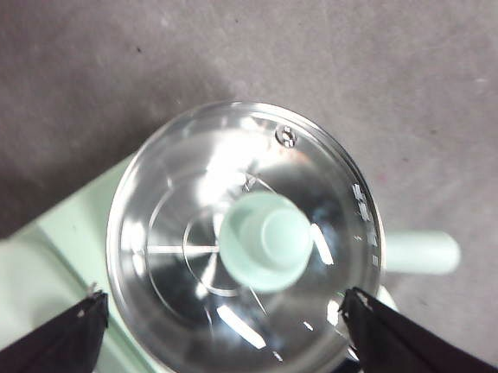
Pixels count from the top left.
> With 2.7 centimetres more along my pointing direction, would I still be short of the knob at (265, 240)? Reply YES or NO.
YES
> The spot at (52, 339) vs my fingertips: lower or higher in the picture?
The spot at (52, 339) is lower in the picture.
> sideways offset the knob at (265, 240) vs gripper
1.6 centimetres to the right to line up with the knob at (265, 240).
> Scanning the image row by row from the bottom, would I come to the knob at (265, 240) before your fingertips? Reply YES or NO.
NO.
